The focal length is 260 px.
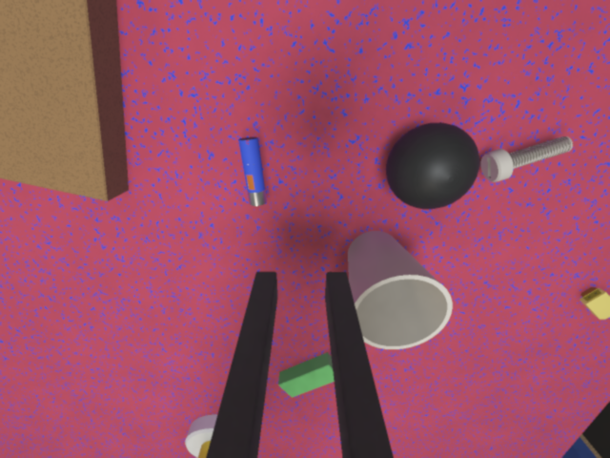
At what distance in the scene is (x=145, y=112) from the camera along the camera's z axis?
0.18 metres

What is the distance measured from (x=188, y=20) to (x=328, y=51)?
0.09 meters

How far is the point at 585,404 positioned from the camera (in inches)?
13.85

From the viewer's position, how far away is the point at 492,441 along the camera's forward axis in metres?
0.40

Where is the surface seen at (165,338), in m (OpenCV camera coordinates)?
(-0.157, 0.123, 0.289)

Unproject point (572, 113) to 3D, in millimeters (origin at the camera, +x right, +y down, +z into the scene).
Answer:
(193, -84, 186)

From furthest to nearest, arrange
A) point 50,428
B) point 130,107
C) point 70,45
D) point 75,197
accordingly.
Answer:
point 50,428 > point 75,197 > point 130,107 > point 70,45

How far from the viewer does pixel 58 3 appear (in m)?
0.14

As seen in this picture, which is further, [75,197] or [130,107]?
[75,197]

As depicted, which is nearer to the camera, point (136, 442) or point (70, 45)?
point (70, 45)

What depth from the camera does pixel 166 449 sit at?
40.2cm

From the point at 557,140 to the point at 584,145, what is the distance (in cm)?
3.7

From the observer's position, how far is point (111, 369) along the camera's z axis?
0.31 m

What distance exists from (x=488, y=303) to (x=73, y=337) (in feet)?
1.49

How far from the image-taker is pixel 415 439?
39.2 centimetres

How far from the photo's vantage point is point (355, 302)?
0.541 ft

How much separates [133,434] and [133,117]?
0.45 metres
